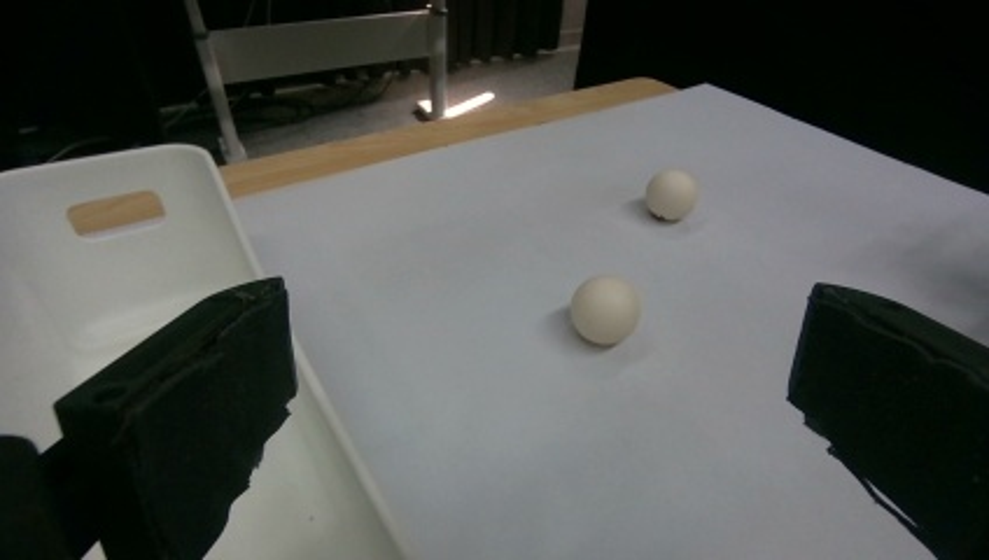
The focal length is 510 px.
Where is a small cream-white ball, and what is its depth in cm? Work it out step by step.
Position in the image: (605, 304)
Opposite edges: (570, 310), (640, 310)
Size in pixels = 640 - 570 = 70 px
True size ≈ 3.9 cm
Distance = focal length · true size / size in pixels = 510 · 3.9 / 70 = 28.4 cm
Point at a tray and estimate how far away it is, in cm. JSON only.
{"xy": [96, 285], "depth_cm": 27.1}
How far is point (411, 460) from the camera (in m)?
0.238
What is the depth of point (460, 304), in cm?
32.1
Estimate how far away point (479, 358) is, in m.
0.289
